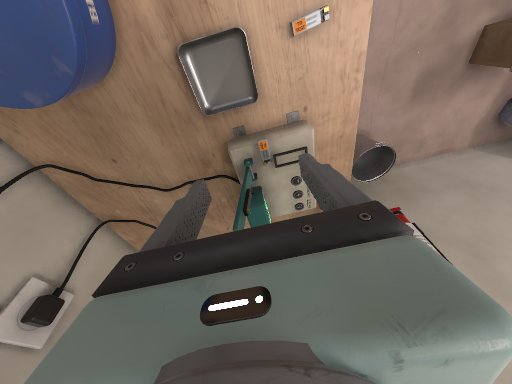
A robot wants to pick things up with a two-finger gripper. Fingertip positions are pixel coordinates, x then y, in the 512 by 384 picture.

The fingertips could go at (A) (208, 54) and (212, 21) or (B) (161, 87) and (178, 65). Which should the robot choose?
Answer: A

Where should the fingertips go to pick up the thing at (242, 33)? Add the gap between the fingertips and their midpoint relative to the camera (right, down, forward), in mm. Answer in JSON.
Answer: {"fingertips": [[185, 86], [203, 80]], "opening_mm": 29, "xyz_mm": [-94, -167, 285]}

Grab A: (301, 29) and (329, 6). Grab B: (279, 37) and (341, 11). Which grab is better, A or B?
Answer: B

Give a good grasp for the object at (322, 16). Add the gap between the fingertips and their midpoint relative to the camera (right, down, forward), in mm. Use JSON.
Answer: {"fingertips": [[306, 1], [311, 39]], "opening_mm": 40, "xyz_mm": [72, -231, 250]}

